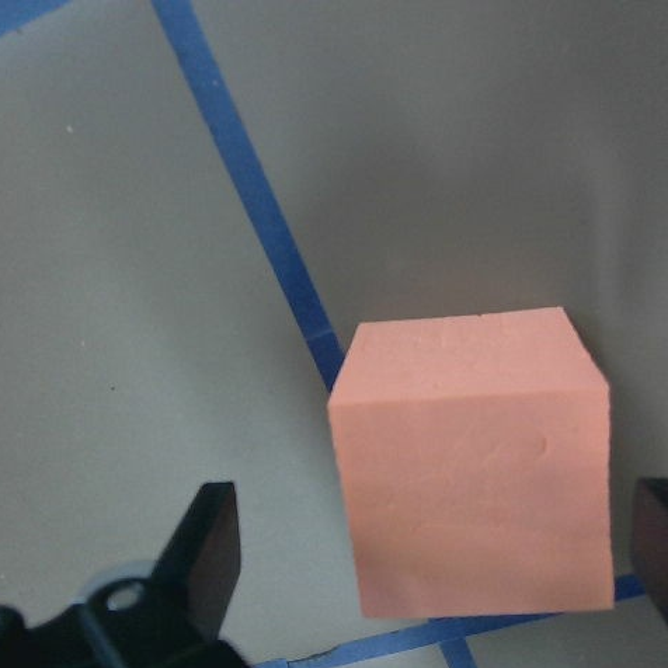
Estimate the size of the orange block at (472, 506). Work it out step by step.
Physical size ≈ 8.1 cm
Endpoints: (464, 316), (478, 613)
Size in pixels = √((478 - 464)² + (613 - 316)²) = 297 px
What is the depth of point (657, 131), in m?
0.18
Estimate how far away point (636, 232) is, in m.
0.19
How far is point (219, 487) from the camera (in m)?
0.14
